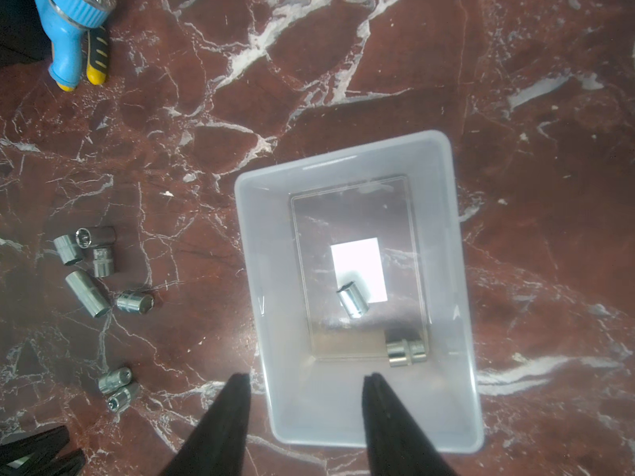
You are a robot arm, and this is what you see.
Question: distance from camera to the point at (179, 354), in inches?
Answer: 9.9 in

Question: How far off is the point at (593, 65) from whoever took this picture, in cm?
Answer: 17.1 cm

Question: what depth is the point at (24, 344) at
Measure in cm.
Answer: 29.2 cm

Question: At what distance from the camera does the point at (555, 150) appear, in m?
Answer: 0.179 m

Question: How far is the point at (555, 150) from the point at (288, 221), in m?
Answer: 0.183 m

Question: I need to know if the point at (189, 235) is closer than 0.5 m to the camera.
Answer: Yes

